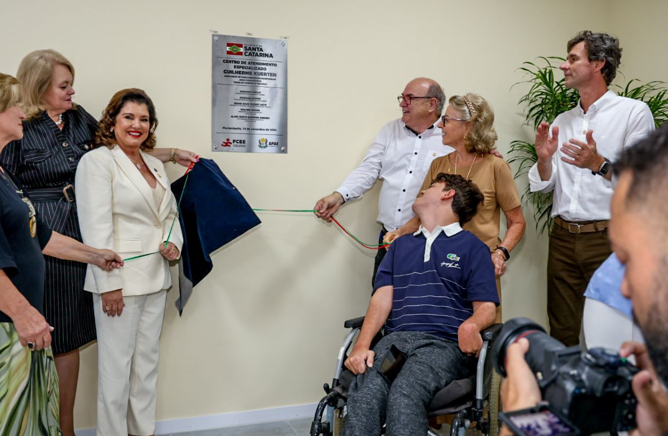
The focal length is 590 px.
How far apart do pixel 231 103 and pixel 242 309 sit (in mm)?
1105

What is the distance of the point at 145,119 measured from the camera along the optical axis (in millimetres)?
2716

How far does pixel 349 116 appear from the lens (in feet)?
11.1

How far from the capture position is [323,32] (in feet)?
10.8

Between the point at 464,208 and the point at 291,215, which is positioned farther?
the point at 291,215

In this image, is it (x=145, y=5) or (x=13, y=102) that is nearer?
(x=13, y=102)

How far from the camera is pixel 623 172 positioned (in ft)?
2.83

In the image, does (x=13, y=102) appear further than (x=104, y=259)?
No

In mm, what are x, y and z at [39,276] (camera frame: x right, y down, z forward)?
(-909, 178, 1794)

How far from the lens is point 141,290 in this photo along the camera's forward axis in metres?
2.67

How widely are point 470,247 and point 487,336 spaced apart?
400mm

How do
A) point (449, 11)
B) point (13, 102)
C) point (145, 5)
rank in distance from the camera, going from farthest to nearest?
1. point (449, 11)
2. point (145, 5)
3. point (13, 102)

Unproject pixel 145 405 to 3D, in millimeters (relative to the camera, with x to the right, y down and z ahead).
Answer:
(-897, 891, 2800)

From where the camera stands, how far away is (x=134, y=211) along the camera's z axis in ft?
8.75

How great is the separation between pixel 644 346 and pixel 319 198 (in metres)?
2.41

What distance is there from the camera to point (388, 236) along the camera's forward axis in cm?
302

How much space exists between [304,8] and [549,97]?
4.96 feet

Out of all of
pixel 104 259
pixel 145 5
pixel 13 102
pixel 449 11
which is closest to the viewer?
pixel 13 102

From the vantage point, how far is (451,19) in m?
3.61

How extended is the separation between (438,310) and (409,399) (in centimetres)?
44

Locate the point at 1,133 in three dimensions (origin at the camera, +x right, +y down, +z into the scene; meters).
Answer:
(-0.99, -0.25, 1.72)

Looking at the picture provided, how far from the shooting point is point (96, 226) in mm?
2525

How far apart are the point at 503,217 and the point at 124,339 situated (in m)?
2.36
